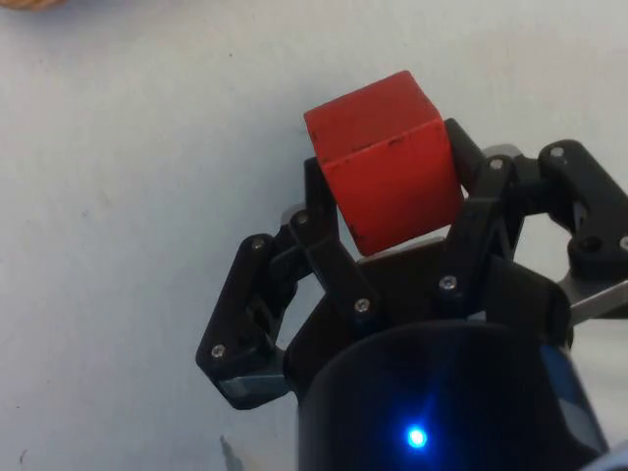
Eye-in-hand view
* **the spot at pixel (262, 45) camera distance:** 33 centimetres.
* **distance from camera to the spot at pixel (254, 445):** 49 centimetres.
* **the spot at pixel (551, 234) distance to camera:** 42 centimetres.
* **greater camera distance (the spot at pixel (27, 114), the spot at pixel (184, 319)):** The spot at pixel (184, 319).
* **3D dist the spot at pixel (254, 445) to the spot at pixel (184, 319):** 14 centimetres.
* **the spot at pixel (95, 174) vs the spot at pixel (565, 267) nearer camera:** The spot at pixel (95, 174).
